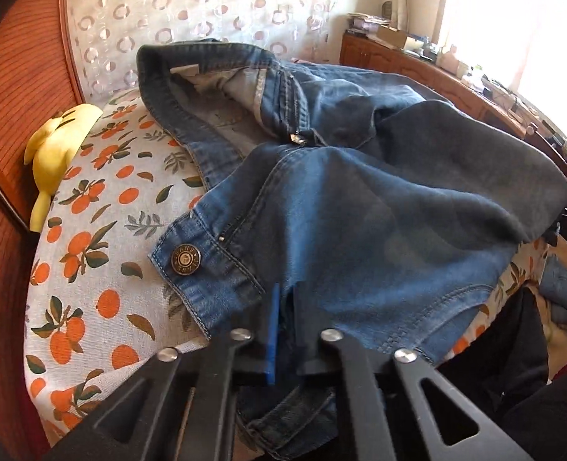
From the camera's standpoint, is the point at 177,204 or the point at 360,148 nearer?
the point at 177,204

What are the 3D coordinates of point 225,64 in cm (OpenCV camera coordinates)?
(-6.6, -18.8, 21.8)

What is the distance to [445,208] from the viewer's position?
0.459 feet

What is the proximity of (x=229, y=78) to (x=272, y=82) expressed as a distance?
0.171ft

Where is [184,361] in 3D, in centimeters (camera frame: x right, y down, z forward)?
(-3.3, 4.3, 6.6)

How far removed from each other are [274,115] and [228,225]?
0.109 m

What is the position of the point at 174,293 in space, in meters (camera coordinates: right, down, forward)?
(-0.066, 0.038, 0.129)

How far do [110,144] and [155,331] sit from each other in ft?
0.787

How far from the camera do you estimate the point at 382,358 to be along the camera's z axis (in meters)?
0.068

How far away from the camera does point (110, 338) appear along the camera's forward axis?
0.345 ft

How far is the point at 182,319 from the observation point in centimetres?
12.1

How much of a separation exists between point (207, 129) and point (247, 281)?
0.557 feet

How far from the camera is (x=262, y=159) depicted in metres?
0.171

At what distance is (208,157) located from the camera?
19.5 cm

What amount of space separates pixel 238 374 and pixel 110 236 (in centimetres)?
15.1

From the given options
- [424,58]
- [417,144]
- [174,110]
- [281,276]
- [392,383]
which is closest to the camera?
[392,383]

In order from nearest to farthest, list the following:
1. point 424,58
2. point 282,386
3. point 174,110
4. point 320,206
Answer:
point 282,386 < point 320,206 < point 174,110 < point 424,58

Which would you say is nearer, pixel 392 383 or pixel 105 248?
pixel 392 383

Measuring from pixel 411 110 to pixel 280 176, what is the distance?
0.152 meters

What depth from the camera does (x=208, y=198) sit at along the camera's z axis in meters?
0.162

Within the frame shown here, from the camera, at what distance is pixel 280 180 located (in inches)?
5.97

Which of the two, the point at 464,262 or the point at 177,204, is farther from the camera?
the point at 177,204

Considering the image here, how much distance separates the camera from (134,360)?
101 mm
